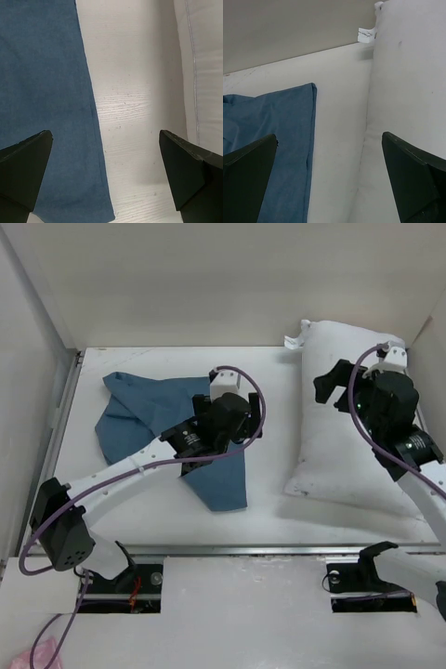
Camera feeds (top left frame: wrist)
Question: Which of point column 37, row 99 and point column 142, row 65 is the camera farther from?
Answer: Point column 142, row 65.

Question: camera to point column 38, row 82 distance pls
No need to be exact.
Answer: 347 mm.

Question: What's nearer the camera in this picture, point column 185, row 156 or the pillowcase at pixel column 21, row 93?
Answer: Point column 185, row 156.

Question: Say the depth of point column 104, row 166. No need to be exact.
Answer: 347 mm.

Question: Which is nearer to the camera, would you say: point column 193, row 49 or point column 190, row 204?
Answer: Point column 190, row 204.

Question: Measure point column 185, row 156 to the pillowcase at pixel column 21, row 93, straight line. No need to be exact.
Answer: 320 mm.

